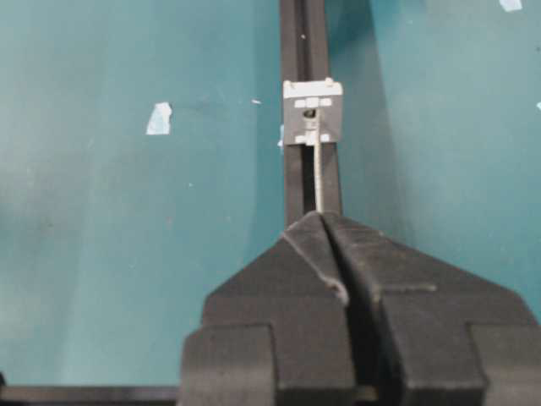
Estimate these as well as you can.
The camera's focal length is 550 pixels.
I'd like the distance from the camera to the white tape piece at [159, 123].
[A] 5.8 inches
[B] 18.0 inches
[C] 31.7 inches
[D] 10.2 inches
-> D
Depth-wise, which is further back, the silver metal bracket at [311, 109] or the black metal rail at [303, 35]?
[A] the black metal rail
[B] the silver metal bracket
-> A
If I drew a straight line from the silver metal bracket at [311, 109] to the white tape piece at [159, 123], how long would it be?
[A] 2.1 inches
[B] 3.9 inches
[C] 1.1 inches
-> B
